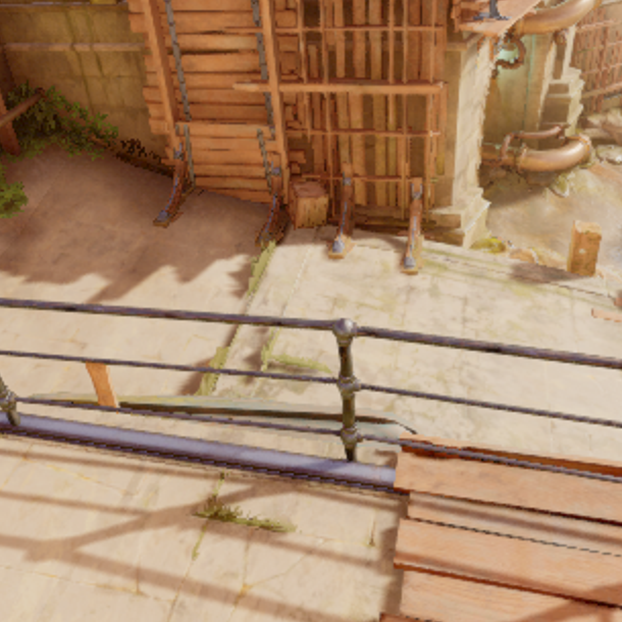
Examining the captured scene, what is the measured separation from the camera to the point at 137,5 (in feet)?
34.5

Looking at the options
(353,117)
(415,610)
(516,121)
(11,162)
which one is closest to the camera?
(415,610)

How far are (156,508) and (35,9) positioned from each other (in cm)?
1075

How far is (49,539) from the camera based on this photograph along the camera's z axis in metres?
3.36

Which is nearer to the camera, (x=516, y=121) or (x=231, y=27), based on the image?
(x=231, y=27)

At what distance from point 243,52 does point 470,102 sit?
3.97 m

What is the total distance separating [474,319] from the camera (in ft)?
34.0

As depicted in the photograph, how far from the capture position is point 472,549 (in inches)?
122

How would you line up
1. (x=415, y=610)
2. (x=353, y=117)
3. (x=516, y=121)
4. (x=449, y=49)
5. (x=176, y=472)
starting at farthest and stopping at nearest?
1. (x=516, y=121)
2. (x=353, y=117)
3. (x=449, y=49)
4. (x=176, y=472)
5. (x=415, y=610)

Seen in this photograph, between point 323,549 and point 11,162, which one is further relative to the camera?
point 11,162

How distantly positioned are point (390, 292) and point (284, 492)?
7.41 m

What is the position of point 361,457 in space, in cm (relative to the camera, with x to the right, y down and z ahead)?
(27, 78, 359)

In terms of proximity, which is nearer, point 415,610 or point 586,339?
point 415,610

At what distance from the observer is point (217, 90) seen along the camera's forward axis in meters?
11.2

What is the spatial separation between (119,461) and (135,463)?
0.32 ft

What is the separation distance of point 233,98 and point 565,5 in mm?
7586

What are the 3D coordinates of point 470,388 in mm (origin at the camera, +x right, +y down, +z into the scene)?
(2223, 1047, 9300)

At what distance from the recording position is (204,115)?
11.6 m

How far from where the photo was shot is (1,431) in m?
3.91

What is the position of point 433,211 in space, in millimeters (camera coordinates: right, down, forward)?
(2211, -1860, 11778)

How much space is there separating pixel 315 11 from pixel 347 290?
4.51 meters

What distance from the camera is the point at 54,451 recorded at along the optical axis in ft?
12.4

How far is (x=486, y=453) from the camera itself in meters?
3.50
